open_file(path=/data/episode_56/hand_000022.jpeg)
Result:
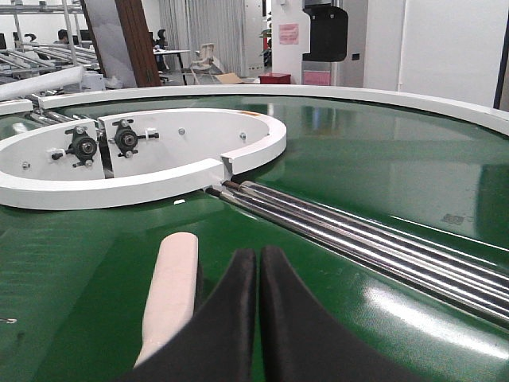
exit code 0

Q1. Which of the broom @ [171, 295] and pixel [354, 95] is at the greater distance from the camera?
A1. pixel [354, 95]

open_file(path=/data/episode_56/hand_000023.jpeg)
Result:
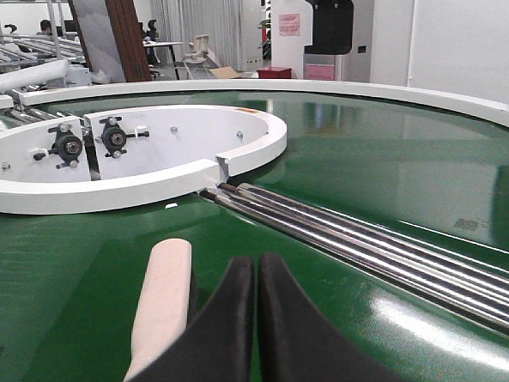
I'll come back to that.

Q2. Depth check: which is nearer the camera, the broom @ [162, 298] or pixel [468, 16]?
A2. the broom @ [162, 298]

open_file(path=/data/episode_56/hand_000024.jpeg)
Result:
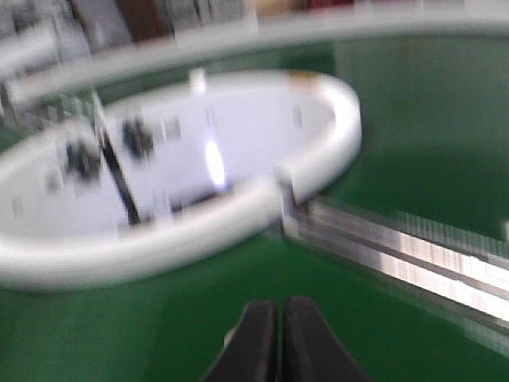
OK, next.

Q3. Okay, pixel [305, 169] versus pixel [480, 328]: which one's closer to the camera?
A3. pixel [480, 328]

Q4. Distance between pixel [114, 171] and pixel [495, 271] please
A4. 79.8cm

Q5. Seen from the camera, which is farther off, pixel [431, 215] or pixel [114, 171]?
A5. pixel [114, 171]

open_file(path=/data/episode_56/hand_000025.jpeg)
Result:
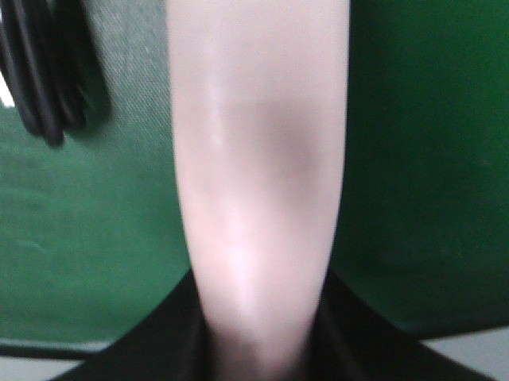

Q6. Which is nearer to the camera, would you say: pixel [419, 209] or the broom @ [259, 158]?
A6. the broom @ [259, 158]

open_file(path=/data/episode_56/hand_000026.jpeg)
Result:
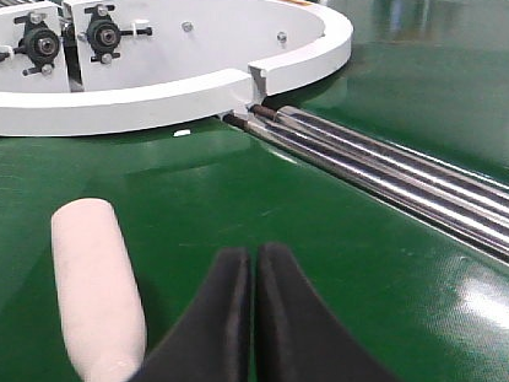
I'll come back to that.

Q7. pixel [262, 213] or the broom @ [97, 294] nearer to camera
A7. the broom @ [97, 294]

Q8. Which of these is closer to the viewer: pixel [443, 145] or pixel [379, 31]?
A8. pixel [443, 145]

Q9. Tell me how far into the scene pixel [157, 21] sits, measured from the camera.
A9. 110.0cm

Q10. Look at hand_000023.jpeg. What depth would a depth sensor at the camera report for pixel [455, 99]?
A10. 112.1cm

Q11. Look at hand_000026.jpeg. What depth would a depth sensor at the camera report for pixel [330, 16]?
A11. 90.7cm

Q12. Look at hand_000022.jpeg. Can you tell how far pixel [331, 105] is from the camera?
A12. 133.7cm

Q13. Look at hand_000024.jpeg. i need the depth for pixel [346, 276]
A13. 56.8cm

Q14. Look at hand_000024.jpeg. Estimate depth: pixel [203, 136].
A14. 117.9cm

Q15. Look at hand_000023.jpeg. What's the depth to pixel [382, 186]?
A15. 67.1cm

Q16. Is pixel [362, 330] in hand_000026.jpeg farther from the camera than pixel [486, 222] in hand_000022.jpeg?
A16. no

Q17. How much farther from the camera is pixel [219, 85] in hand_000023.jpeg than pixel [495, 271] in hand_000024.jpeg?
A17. 113.3cm

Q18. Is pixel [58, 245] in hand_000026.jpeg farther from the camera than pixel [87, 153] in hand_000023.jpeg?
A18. no

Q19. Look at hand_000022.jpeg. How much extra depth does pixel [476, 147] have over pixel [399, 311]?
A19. 47.2cm

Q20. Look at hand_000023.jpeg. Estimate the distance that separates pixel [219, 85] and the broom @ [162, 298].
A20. 143.6cm

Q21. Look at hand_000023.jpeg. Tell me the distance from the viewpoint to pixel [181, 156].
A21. 113.3cm

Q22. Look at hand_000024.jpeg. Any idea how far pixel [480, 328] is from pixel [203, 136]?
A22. 80.6cm

